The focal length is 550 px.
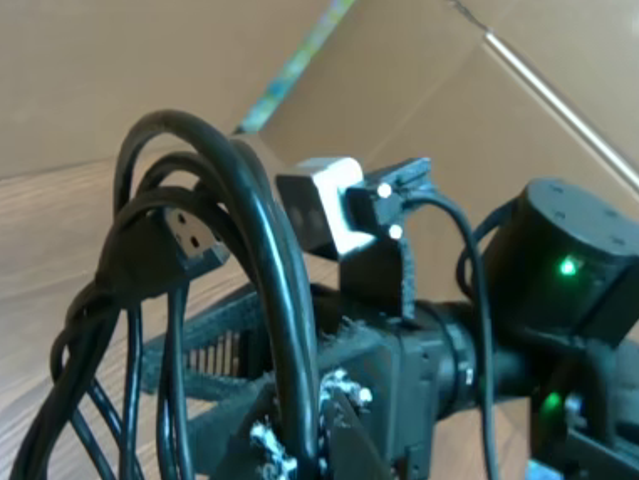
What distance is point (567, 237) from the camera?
0.775 ft

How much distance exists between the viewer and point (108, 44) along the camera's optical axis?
2.065 feet

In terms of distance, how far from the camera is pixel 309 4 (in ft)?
2.880

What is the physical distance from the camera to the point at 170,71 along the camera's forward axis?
0.758 metres

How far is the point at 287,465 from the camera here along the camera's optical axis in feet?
0.250

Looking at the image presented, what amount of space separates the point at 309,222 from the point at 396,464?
102mm

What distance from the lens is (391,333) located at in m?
0.204

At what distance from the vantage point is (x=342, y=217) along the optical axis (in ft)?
0.744

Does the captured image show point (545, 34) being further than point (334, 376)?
Yes

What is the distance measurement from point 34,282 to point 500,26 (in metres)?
0.756

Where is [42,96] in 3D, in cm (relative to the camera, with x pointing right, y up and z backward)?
(-32.2, 16.7, -62.1)

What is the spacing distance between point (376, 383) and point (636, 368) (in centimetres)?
16.9

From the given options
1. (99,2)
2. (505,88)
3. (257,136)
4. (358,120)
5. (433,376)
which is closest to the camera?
(433,376)

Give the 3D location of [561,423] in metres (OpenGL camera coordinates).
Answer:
(0.114, -0.087, -0.261)

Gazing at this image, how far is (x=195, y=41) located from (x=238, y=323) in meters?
0.589

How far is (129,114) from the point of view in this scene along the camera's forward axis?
0.773 m

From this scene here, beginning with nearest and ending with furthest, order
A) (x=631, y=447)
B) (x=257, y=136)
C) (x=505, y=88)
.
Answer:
(x=631, y=447), (x=505, y=88), (x=257, y=136)

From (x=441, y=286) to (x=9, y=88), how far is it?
0.757 m

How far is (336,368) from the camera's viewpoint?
191 millimetres

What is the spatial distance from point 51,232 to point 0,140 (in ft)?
0.410

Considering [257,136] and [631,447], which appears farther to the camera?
[257,136]

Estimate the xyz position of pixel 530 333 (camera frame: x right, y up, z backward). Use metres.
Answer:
(0.102, -0.045, -0.267)

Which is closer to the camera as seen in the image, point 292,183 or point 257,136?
point 292,183
